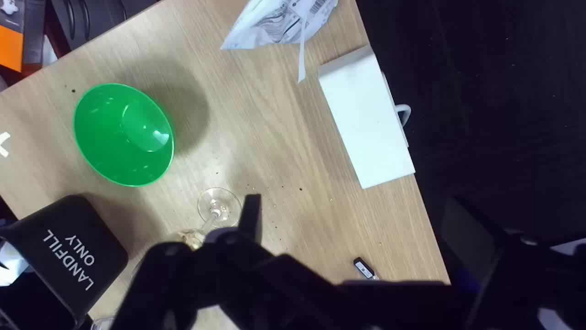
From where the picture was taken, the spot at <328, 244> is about 60.4 cm away.
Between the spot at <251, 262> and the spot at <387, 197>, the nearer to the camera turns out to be the spot at <251, 262>.
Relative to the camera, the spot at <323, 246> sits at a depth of 60.7 cm.
